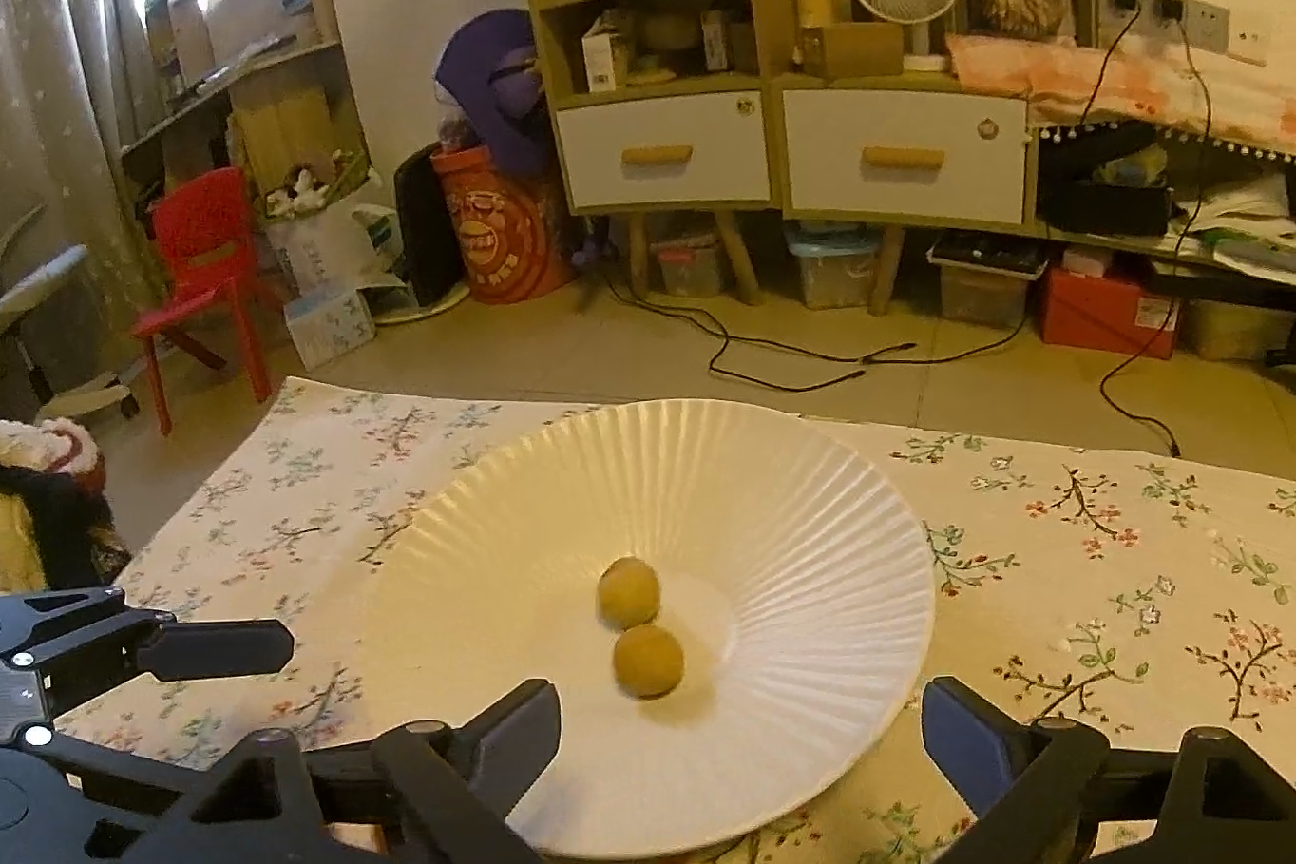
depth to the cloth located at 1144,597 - 0.258 m
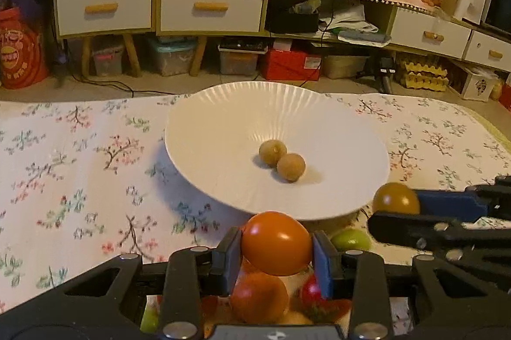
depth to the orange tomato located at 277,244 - 0.138 m
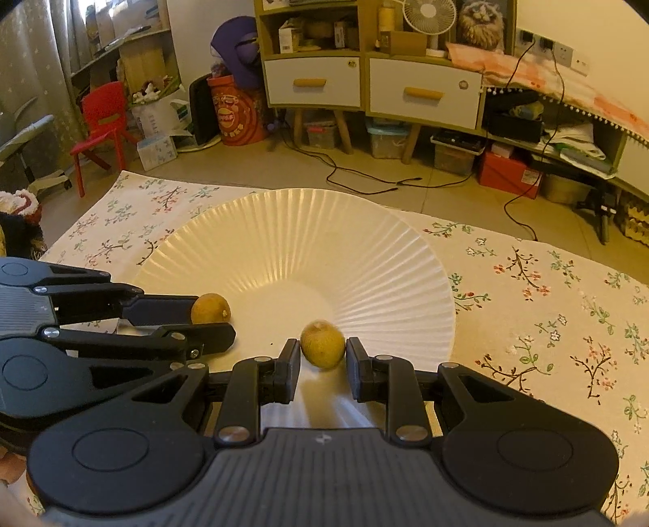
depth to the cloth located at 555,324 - 0.179 m
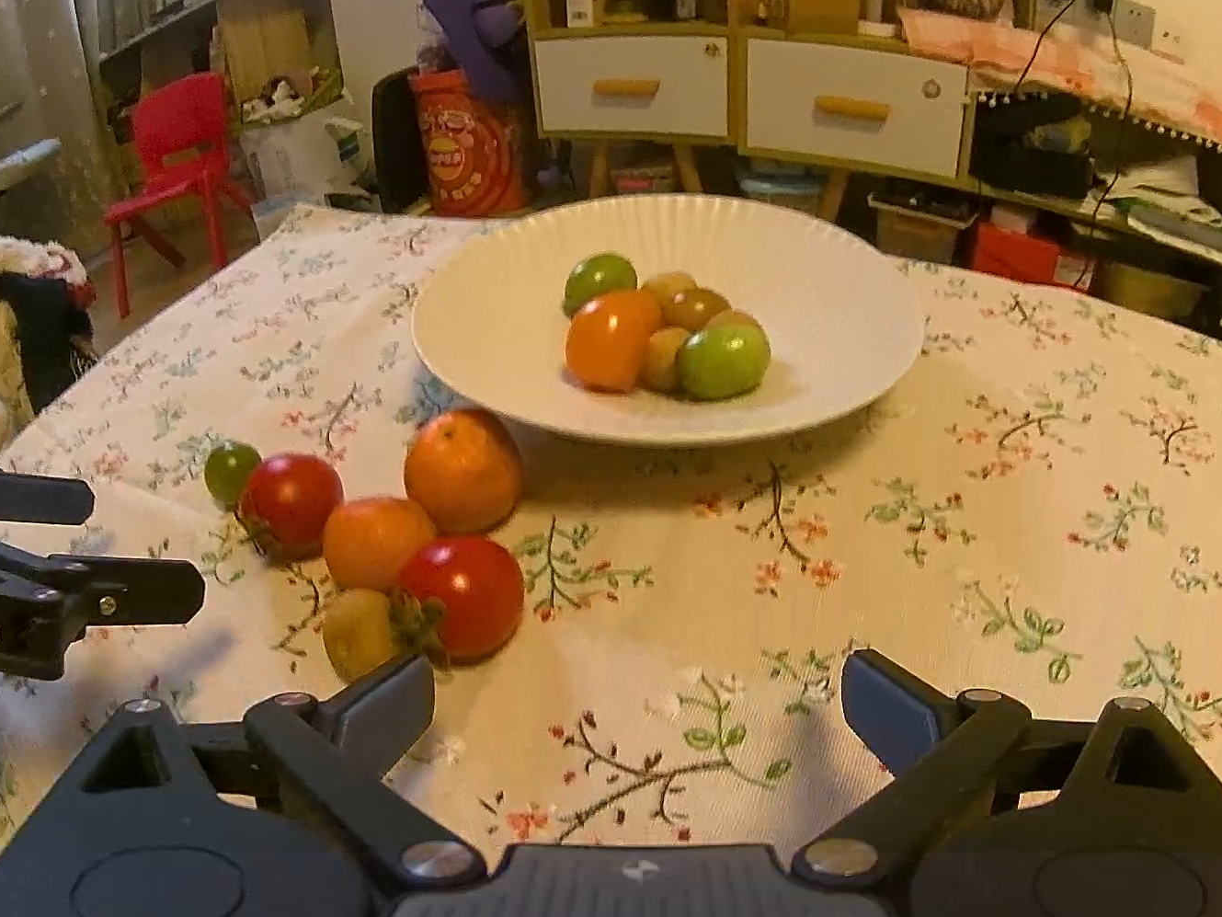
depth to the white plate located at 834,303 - 0.290 m
